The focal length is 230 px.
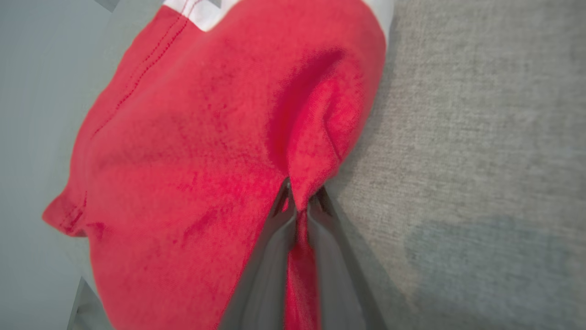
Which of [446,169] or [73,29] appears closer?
[446,169]

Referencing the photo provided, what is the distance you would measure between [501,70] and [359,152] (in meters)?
0.060

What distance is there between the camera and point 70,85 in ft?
2.294

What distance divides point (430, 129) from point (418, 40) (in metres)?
0.042

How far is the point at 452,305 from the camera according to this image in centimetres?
7.4

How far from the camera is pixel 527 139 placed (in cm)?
7.3

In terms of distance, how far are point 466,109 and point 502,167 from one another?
2.4 cm

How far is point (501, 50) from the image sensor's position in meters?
0.082

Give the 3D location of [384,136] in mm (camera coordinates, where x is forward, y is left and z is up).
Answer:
(95, -39, 11)

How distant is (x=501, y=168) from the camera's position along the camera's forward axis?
2.94 inches

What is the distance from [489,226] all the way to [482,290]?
2.1 cm

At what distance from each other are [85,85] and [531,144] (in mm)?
472

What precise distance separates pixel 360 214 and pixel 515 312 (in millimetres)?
56

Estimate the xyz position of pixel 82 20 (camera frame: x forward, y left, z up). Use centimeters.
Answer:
(69.5, 68.4, 46.6)

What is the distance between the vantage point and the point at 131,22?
0.290 m

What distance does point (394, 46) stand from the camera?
10.2 cm

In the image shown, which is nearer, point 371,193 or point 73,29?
point 371,193

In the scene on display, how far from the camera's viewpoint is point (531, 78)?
7.5 centimetres

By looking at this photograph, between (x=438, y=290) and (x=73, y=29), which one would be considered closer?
(x=438, y=290)

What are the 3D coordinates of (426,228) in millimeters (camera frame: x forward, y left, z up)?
(82, -49, -24)

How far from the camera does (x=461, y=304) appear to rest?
0.073m
